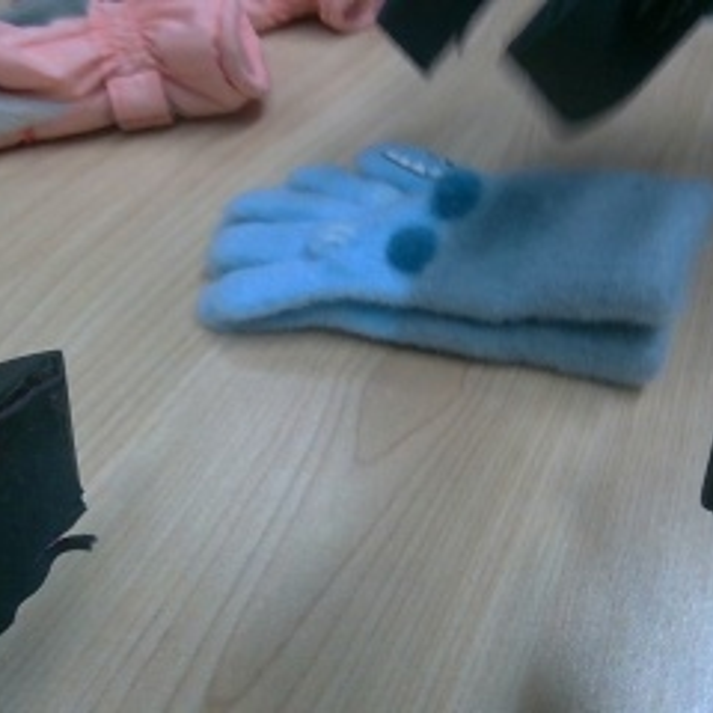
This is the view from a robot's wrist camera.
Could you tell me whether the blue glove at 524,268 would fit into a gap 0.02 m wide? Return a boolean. false
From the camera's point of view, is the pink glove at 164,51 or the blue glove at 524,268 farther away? the pink glove
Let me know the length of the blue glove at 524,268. 0.128 m
